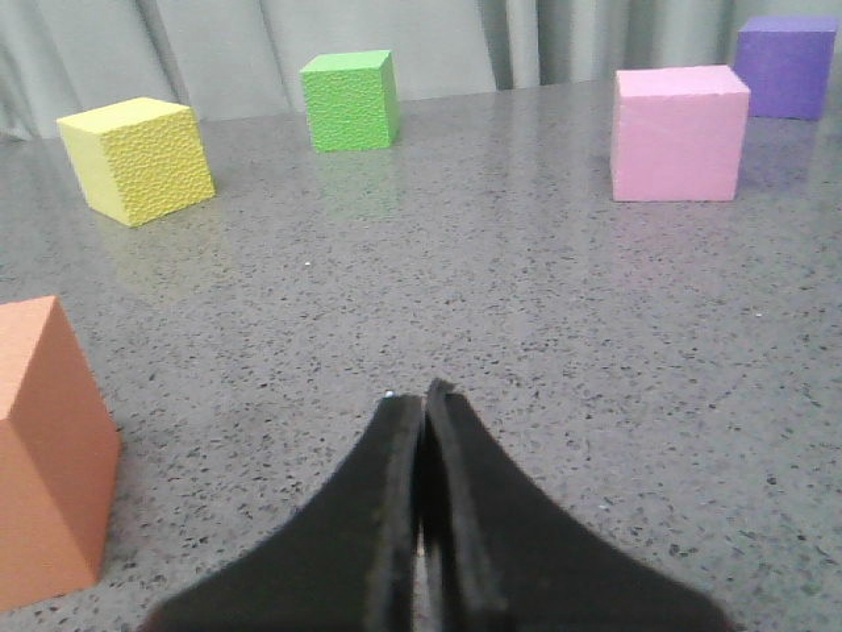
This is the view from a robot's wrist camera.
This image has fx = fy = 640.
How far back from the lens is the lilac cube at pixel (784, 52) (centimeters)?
Close to 44.5 cm.

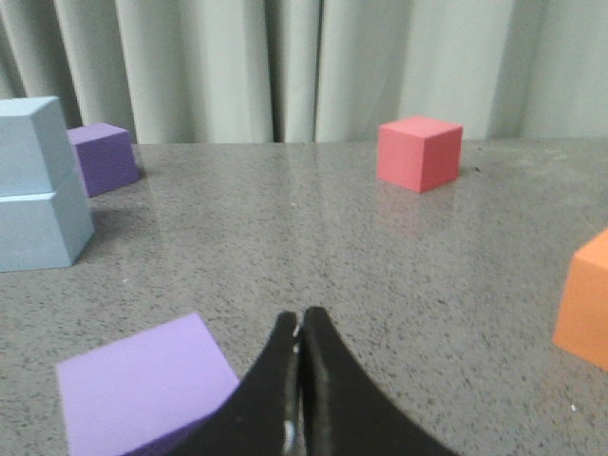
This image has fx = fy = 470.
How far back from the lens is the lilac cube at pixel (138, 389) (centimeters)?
Close to 18.1 cm.

